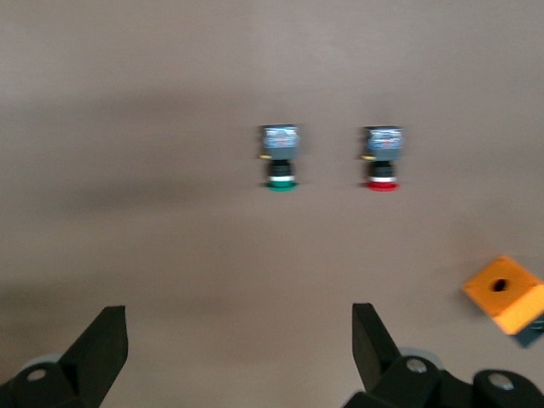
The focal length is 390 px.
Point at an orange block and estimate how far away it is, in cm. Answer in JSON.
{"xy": [510, 295], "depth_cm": 47.5}
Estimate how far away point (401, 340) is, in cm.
55.8
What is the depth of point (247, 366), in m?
0.556
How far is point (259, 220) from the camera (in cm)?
49.9
